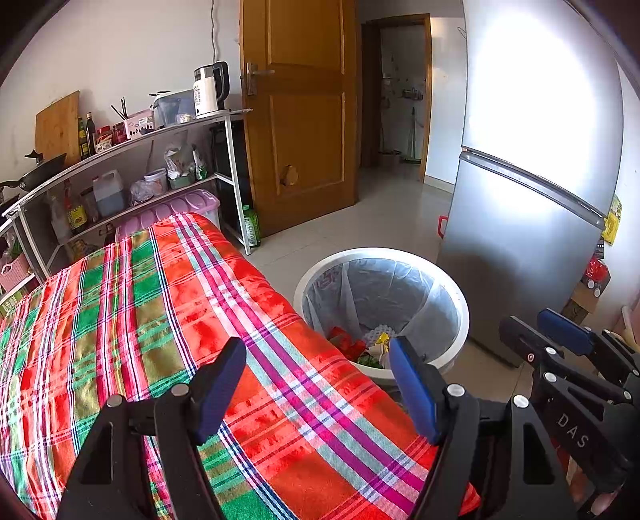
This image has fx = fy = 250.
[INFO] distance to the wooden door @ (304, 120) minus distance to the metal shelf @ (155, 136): 45.2 centimetres
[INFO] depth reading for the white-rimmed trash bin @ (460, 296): 30.9 centimetres
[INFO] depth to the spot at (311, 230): 144.8 centimetres
